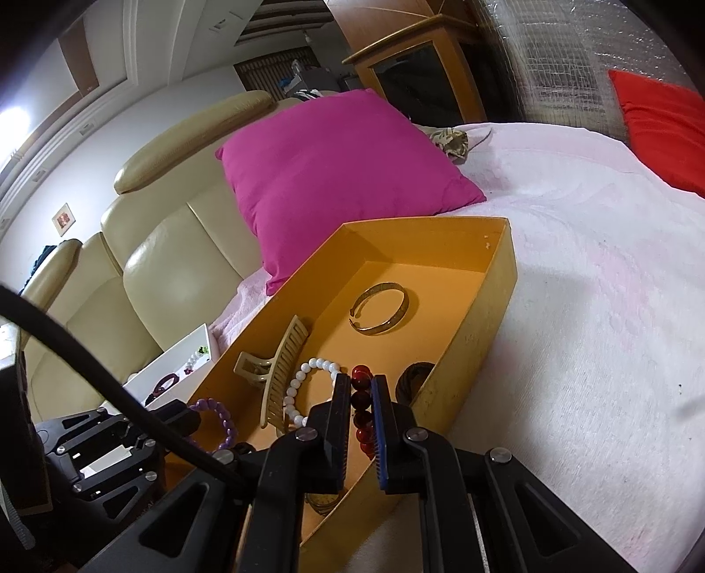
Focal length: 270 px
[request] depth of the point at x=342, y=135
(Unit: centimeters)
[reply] 37.5 centimeters
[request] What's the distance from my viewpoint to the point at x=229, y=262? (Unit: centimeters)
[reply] 46.0 centimeters
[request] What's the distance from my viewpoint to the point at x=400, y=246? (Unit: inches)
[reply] 11.3 inches
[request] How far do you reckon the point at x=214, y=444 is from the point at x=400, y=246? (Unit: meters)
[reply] 0.298 meters
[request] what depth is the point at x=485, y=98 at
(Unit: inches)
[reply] 23.1 inches
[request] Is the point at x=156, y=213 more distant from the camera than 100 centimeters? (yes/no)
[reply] no
